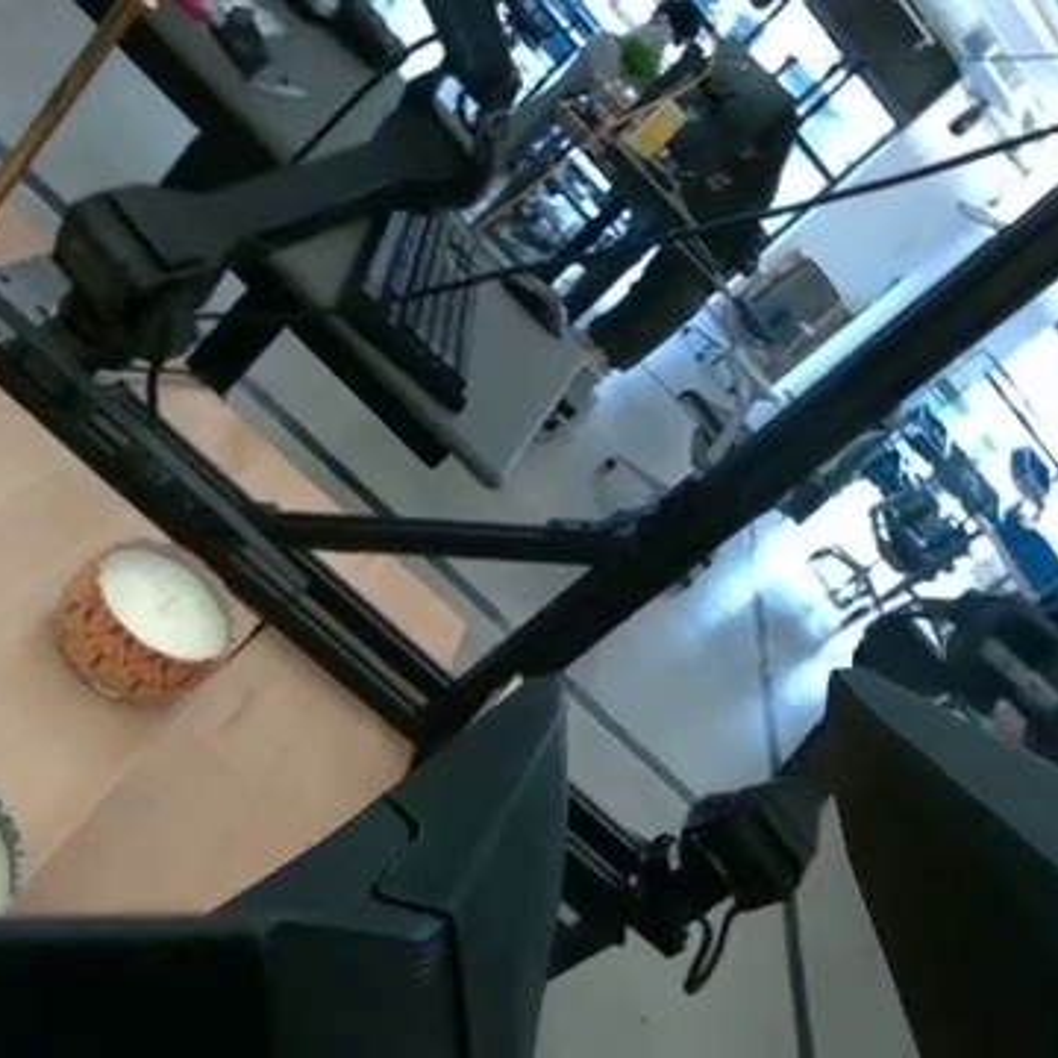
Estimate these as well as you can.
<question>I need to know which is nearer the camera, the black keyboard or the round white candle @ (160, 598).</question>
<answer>the round white candle</answer>
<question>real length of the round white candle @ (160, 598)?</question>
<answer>2 in</answer>
